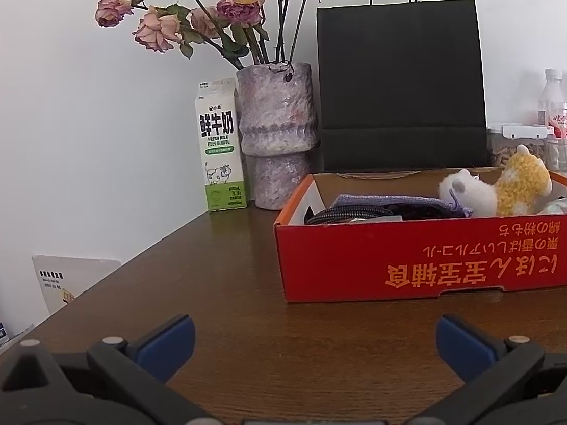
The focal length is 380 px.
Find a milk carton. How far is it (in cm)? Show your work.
Pixel: (221, 148)
Endpoints: (199, 147), (239, 143)
Apparent size = √((239 - 199)² + (147 - 143)²) = 40 px
True size ≈ 7.1 cm
Distance from the camera = focal length · true size / apparent size = 380 · 7.1 / 40 = 67.5 cm
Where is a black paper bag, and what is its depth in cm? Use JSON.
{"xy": [402, 86], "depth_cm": 53.8}
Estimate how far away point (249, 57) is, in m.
0.600
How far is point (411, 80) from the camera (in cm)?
53.2
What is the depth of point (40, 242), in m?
0.954
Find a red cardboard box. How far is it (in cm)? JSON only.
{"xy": [448, 260], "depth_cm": 29.3}
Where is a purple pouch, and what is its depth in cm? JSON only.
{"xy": [387, 204], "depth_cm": 35.3}
